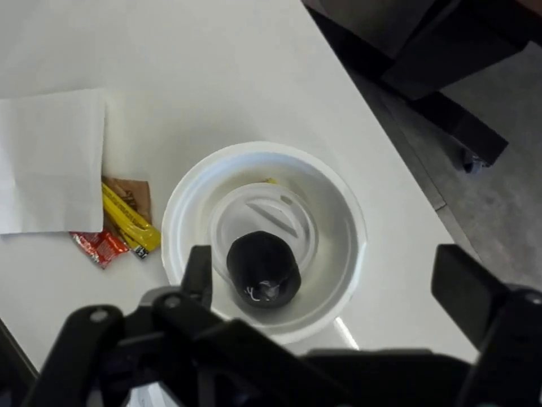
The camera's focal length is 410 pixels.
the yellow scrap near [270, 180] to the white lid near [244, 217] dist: 38 millimeters
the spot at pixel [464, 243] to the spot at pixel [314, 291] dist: 967 millimeters
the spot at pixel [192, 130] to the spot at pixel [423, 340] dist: 269 millimeters
